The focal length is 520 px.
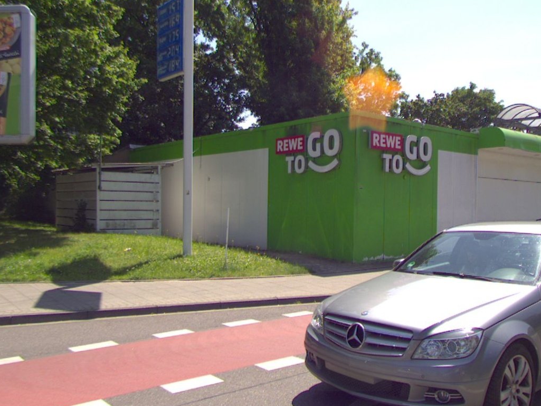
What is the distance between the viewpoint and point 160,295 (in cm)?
889

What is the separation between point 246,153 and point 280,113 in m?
15.2

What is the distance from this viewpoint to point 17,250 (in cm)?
1262

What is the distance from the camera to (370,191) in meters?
13.5

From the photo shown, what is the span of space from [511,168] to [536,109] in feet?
31.4

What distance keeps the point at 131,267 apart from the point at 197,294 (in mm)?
2716

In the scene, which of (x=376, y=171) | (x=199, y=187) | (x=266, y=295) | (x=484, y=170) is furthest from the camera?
(x=199, y=187)

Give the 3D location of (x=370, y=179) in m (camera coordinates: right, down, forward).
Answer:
(2.60, -0.59, 13.48)

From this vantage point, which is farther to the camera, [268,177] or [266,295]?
[268,177]

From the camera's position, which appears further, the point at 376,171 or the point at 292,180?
the point at 292,180

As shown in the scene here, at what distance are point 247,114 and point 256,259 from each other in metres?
17.5

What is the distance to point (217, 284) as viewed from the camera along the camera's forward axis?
9.85 m

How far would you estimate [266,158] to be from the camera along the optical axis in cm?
1607

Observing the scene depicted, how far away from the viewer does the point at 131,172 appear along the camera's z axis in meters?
19.7

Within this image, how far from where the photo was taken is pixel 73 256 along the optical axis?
11669mm

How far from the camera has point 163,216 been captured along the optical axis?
21.5m

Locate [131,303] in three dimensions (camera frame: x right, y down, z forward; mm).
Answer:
(-2158, 1503, 8222)

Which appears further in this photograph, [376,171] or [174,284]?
[376,171]

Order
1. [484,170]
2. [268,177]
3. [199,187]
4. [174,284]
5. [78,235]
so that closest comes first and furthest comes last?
[174,284] < [78,235] < [268,177] < [484,170] < [199,187]

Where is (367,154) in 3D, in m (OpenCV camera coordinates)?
(2.51, -1.18, 13.42)

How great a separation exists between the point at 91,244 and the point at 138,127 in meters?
20.7

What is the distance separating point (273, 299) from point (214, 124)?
69.2 ft

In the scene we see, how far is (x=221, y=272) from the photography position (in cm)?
1100
